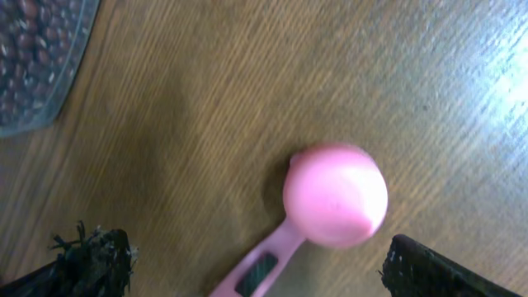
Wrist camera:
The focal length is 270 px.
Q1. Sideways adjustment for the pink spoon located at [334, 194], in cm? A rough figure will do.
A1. For the pink spoon located at [334, 194]: 3 cm right.

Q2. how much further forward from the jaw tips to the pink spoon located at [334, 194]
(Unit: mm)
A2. Still 23 mm.

